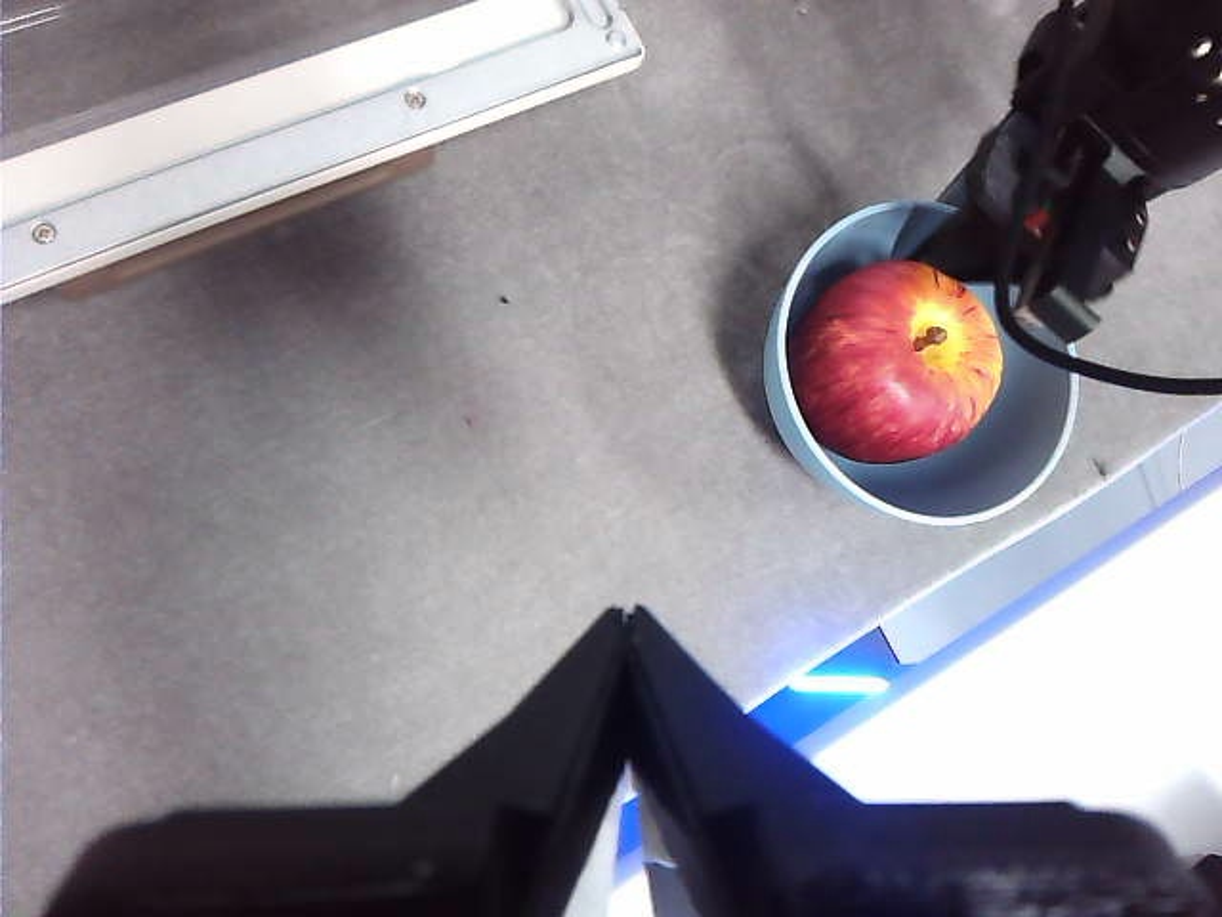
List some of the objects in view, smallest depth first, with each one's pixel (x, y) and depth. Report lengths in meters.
- red apple: [898, 362]; 0.299 m
- blue bowl: [1026, 430]; 0.328 m

